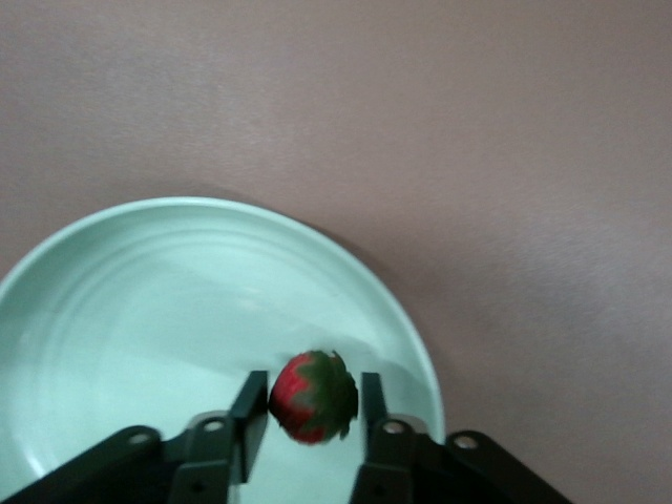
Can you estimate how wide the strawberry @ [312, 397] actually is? 31mm, roughly.
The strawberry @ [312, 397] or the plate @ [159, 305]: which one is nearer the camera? the strawberry
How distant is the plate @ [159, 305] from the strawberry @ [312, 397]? The distance is about 85mm.
